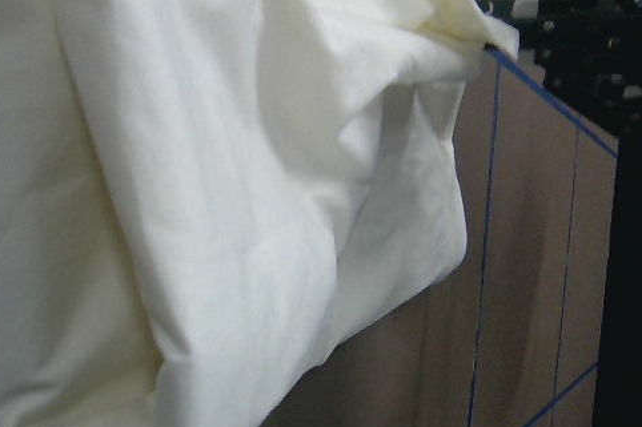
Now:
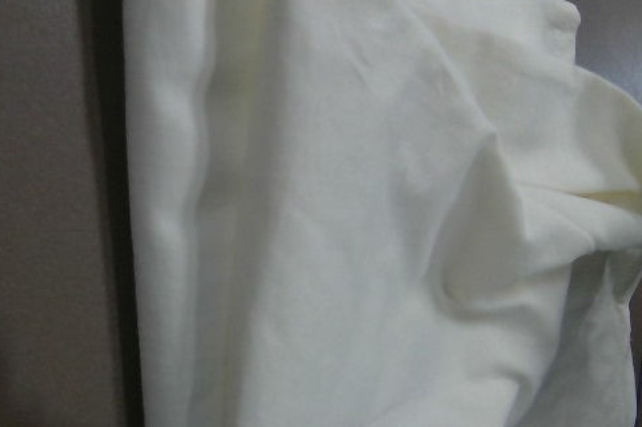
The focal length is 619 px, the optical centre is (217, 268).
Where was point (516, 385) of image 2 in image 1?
[344, 187]
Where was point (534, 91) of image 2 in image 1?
out of view
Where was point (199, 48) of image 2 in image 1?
out of view
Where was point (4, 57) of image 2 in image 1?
out of view
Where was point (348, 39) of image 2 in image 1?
out of view
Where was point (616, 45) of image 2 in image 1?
out of view
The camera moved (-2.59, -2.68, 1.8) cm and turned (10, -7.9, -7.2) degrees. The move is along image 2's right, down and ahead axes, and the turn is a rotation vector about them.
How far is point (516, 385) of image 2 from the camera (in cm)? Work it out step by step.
Same point in image 1: (344, 187)
Lens distortion: small
With the camera's turn undone = (344, 187) rotated by (-10, 7.9, 7.2) degrees = (438, 317)
Parallax in x = 438 − 516 = -78 px
Pixels from centre = 438 − 217 = 221 px
Depth = (focal length × move right − pixels from centre × move ahead) ÷ parallax = (619 × (-2.59) − 221 × 1.8) ÷ (-78) = (-1603.21 − 397.8) ÷ (-78) = -2001.01 ÷ (-78) = 25.7 cm
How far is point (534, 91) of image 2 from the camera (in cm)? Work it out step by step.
Same point in image 1: out of view, so can't triangulate
Depth ≈ 25.8 cm
